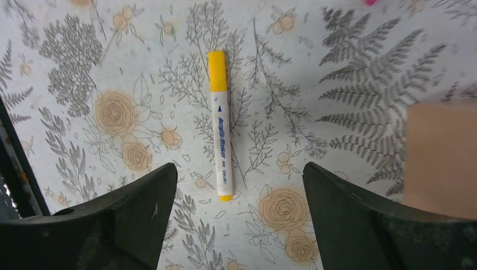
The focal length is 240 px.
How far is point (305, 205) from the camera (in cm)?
21.1
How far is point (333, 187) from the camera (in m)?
0.100
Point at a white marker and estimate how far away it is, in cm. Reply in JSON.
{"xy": [221, 120], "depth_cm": 20.1}
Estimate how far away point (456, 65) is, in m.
0.174
